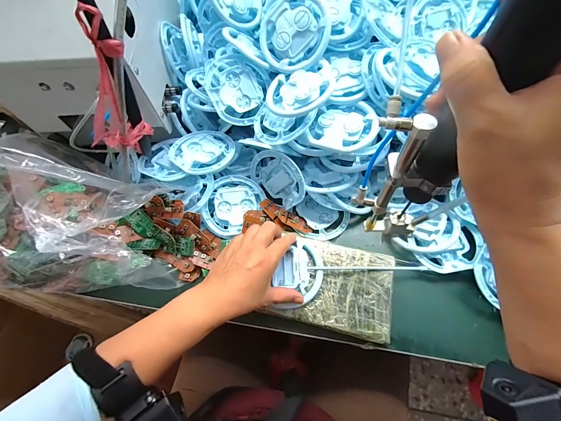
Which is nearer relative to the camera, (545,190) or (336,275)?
(545,190)

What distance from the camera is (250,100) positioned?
421 millimetres

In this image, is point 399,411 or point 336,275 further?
point 399,411

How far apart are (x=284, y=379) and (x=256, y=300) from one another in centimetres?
23.4

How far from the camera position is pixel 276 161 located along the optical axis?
0.418m

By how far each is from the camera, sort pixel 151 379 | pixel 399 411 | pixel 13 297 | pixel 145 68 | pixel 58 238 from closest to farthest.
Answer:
pixel 151 379
pixel 58 238
pixel 145 68
pixel 399 411
pixel 13 297

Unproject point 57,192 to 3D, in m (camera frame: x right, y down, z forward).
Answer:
(-0.338, -0.027, 0.400)

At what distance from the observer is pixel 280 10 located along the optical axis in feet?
1.259

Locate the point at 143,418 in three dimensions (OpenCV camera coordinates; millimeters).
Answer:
(-130, 198, 252)

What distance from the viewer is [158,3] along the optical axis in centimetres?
43.9

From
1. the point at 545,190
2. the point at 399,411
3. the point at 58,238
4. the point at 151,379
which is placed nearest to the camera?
the point at 545,190

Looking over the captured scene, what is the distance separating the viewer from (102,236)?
0.360 m

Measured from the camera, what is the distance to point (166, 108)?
431 millimetres

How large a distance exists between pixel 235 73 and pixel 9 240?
1.298 feet

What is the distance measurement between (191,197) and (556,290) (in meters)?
0.406

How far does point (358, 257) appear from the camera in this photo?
396mm

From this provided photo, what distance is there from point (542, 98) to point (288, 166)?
303mm

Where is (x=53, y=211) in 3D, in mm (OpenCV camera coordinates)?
(-329, 1, 383)

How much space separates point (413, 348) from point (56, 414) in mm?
401

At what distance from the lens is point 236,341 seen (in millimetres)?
731

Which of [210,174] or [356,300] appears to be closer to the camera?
[356,300]

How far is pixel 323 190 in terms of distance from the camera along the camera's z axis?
400 mm

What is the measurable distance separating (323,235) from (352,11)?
13.65 inches
